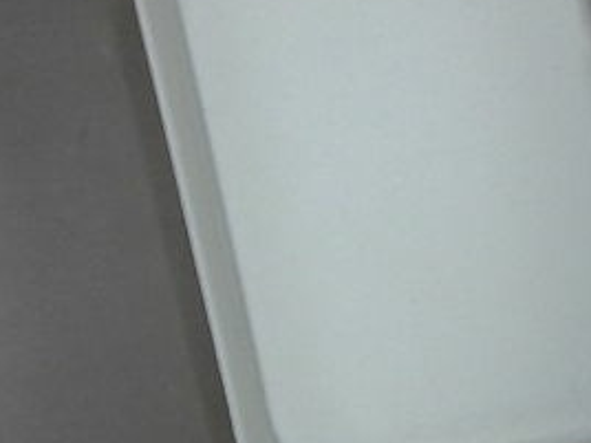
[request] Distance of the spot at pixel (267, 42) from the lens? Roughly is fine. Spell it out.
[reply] Thirty-two centimetres.
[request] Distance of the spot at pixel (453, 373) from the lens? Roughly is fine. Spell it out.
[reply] Thirty-six centimetres.
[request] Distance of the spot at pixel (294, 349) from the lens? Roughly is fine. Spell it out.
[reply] Thirty-six centimetres.
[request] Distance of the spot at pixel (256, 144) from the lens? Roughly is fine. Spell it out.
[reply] Thirty-three centimetres.
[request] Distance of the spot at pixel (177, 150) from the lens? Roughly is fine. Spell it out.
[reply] Thirty-three centimetres.
